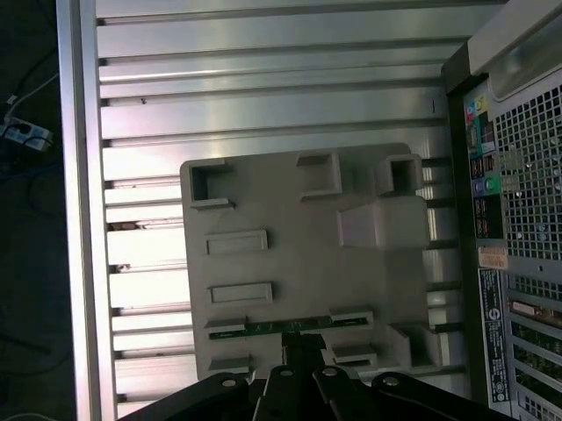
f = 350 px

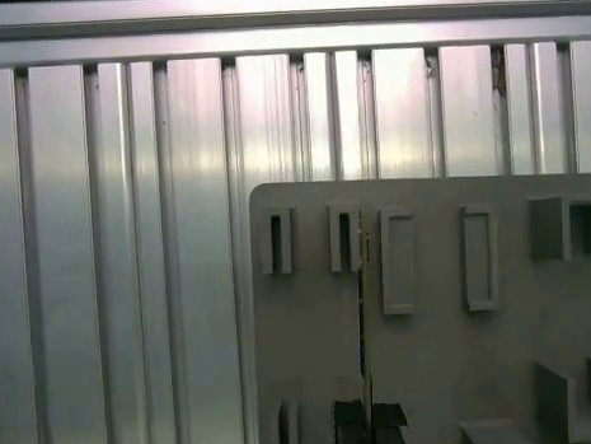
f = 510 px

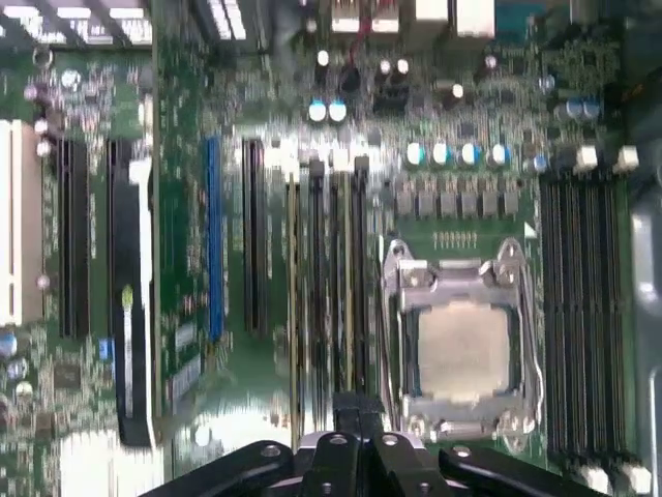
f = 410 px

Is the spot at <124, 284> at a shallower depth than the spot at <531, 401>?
Yes.
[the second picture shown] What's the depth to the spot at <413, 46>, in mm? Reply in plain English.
Looking through the camera, the spot at <413, 46> is about 295mm away.
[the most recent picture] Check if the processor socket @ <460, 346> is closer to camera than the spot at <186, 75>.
No.
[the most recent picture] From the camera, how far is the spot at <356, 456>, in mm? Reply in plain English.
The camera is separated from the spot at <356, 456> by 104mm.
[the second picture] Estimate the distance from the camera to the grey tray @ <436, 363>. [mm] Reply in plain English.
The range from the camera to the grey tray @ <436, 363> is 282mm.
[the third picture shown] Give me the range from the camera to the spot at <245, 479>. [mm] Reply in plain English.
The range from the camera to the spot at <245, 479> is 95mm.
